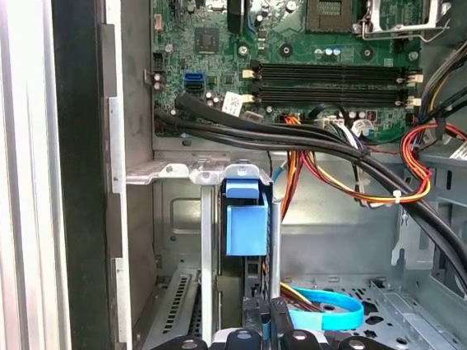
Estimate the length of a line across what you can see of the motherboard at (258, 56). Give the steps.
Actual size ≈ 24.2 cm
Endpoints: (153, 56), (419, 58)
Size in pixels = sqrt((419 - 153)^2 + (58 - 56)^2) = 266 px
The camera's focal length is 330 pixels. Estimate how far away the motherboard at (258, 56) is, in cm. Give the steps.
Depth = focal length * actual size / size in pixels = 330 * 24.2 / 266 = 30.0 cm
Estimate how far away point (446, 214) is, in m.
0.33
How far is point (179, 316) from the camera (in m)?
0.25
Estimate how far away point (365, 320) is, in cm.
27.6
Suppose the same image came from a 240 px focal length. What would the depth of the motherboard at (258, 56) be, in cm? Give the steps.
Depth = focal length * actual size / size in pixels = 240 * 24.2 / 266 = 21.8 cm
